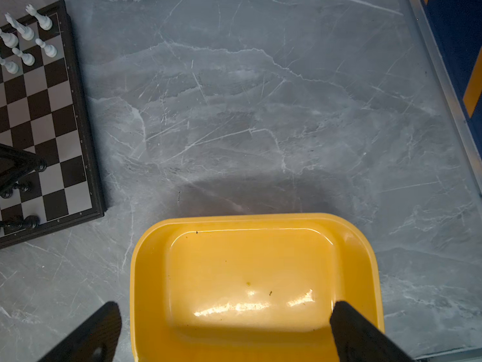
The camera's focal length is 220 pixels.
**tool tip to the yellow tray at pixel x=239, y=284, distance please**
The gap is 19cm.

**what is distance of the board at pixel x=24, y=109 to the camera**
Somewhere near 32cm.

**Please estimate how far the white pawn at pixel x=49, y=49 lies ahead of the gripper tips along its pointing axis.**
That'd be 31cm.

**Relative to my fingertips, how far to the side is the board?**
Roughly 30cm to the left.

**How much lateral travel brings the tool tip in line with the white pawn at pixel x=49, y=49?**
It comes to 25cm to the left.

